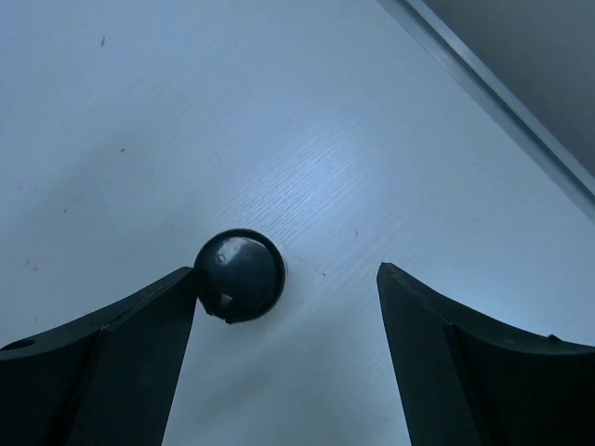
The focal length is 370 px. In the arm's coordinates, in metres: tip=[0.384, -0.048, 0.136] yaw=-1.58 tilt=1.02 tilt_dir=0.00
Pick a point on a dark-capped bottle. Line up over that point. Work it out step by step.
Dark-capped bottle: pixel (239, 276)
Spot straight below the gripper: (288, 274)
Offset right in the picture ≈ -0.021 m
Offset up in the picture ≈ 0.000 m
Picture right, in the arm's axes = (cos(yaw), sin(yaw)) = (cos(-1.58), sin(-1.58)) = (-0.009, -1.000)
Picture up, in the arm's axes = (-sin(yaw), cos(yaw)) = (1.000, -0.009)
Move = offset right × picture right + offset up × picture up = -0.021 × (-0.009, -1.000) + 0.000 × (1.000, -0.009) = (0.000, 0.021) m
New position = tip + move = (0.384, -0.048) + (0.000, 0.021) = (0.384, -0.027) m
Length of the move = √(0.000² + 0.021²) = 0.021 m
Lined up before moving (within 0.02 m)? 0.021 ≥ 0.02, so no
